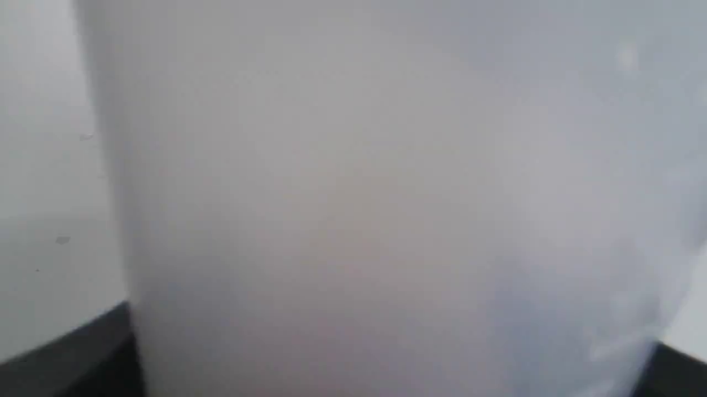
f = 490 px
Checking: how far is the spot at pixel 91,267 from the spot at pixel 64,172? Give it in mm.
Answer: 76
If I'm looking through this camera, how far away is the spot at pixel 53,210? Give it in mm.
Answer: 221
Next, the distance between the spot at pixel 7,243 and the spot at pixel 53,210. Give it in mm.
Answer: 26
